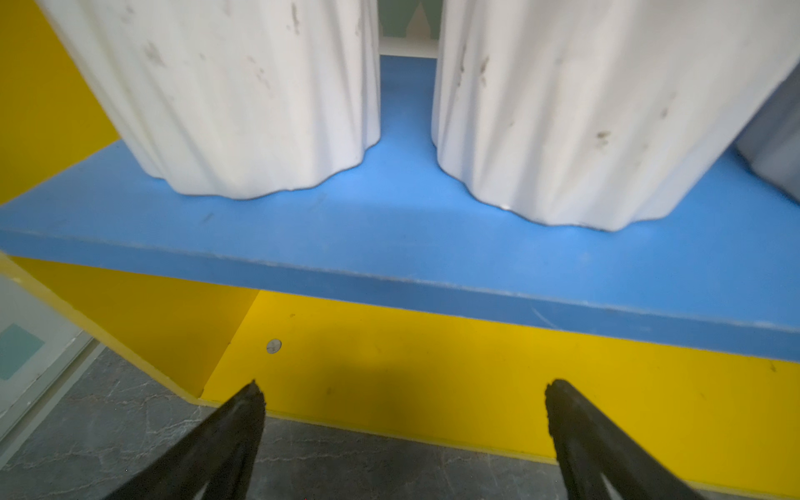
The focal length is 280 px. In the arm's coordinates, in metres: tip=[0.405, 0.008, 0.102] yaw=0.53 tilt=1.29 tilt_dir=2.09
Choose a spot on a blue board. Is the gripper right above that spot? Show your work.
Blue board: at (388, 242)
Where the gripper would land: (398, 465)
Error right in the picture ≈ -0.006 m
Error up in the picture ≈ 0.022 m
Picture right, in the arm's axes = (cos(yaw), sin(yaw)) = (cos(0.53), sin(0.53)) = (0.863, 0.506)
Picture up, in the arm's axes = (-sin(yaw), cos(yaw)) = (-0.506, 0.863)
Move = error right × picture right + error up × picture up = -0.006 × (0.863, 0.506) + 0.022 × (-0.506, 0.863) = (-0.016, 0.016) m
New position = tip + move = (0.405, 0.008) + (-0.016, 0.016) = (0.389, 0.024) m
Distance to move = √((-0.016)² + 0.016²) = 0.023 m
Lined up (within 0.02 m)? 0.023 ≥ 0.02, so no
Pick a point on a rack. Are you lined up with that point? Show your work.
Rack: at (432, 368)
Where the gripper would land: (398, 465)
Error right in the picture ≈ 0.022 m
Error up in the picture ≈ 0.047 m
Picture right, in the arm's axes = (cos(yaw), sin(yaw)) = (cos(0.53), sin(0.53)) = (0.863, 0.506)
Picture up, in the arm's axes = (-sin(yaw), cos(yaw)) = (-0.506, 0.863)
Move = error right × picture right + error up × picture up = 0.022 × (0.863, 0.506) + 0.047 × (-0.506, 0.863) = (-0.005, 0.052) m
New position = tip + move = (0.405, 0.008) + (-0.005, 0.052) = (0.400, 0.060) m
Distance to move = √((-0.005)² + 0.052²) = 0.052 m
Lined up (within 0.02 m)? 0.052 ≥ 0.02, so no
